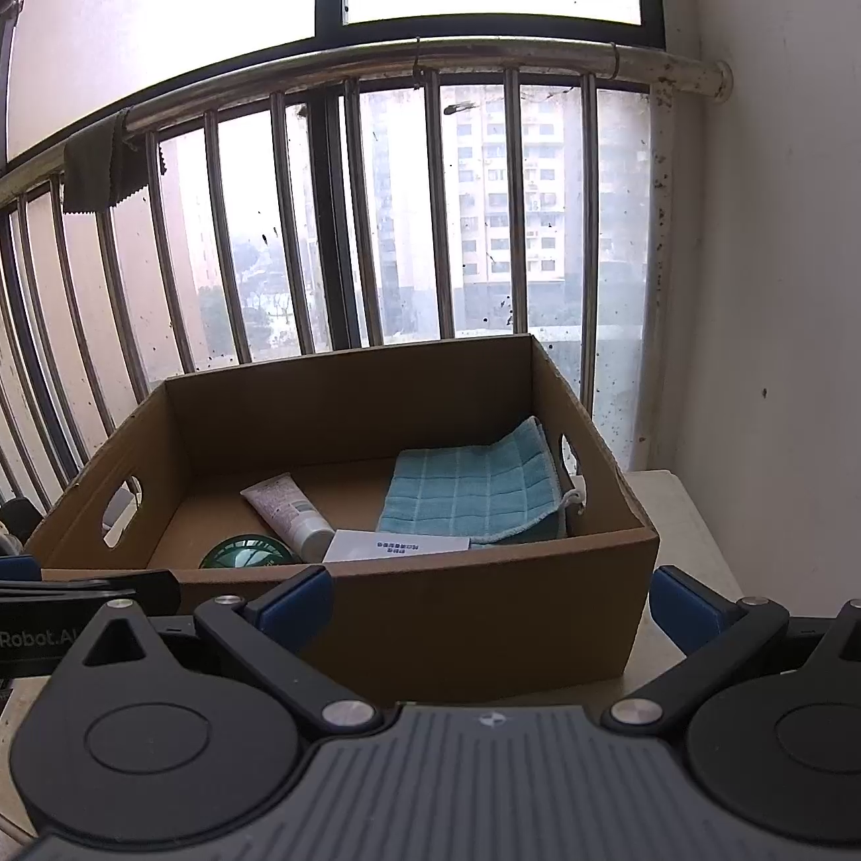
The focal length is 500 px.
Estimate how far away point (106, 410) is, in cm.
74.8
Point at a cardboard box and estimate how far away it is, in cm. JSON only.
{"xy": [472, 626], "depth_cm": 21.2}
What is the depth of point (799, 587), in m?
0.569
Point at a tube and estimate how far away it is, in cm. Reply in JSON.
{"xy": [281, 503], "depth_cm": 37.8}
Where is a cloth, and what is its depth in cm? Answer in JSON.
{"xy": [487, 495], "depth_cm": 40.0}
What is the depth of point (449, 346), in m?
0.421
